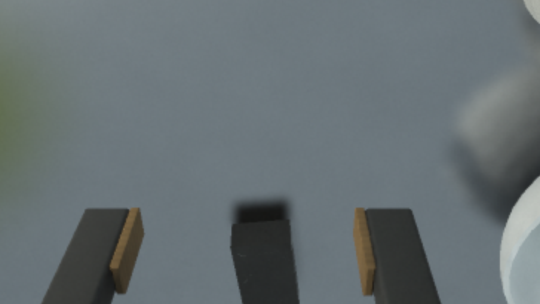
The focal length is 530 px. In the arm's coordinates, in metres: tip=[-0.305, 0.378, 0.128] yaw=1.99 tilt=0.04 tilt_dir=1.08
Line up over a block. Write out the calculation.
Block: pixel (266, 267)
Where the gripper would land: (255, 25)
Error right in the picture ≈ 0.002 m
Error up in the picture ≈ -0.146 m
Picture right, in the arm's axes = (cos(yaw), sin(yaw)) = (cos(1.99), sin(1.99)) = (-0.407, 0.913)
Picture up, in the arm's axes = (-sin(yaw), cos(yaw)) = (-0.913, -0.407)
Move = error right × picture right + error up × picture up = 0.002 × (-0.407, 0.913) + (-0.146) × (-0.913, -0.407) = (0.132, 0.061) m
Target = tip + move = (-0.305, 0.378) + (0.132, 0.061) = (-0.173, 0.439) m
Distance to move = √(0.132² + 0.061²) = 0.145 m
Already lined up (within 0.02 m)? 0.145 ≥ 0.02, so no
